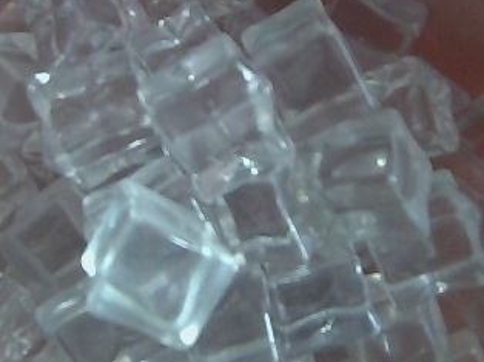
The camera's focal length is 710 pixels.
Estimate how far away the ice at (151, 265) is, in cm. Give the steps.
Physical span ≈ 2.7 cm
Edge pixels: (92, 238), (220, 298)
Span in the image = √((220 - 92)² + (298 - 238)²) = 141 px
Distance from the camera = focal length × physical span / span in the image = 710 × 2.7 / 141 = 13.6 cm
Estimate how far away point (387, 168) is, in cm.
15.2
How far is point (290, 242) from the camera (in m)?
0.155
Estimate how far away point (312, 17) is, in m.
0.155
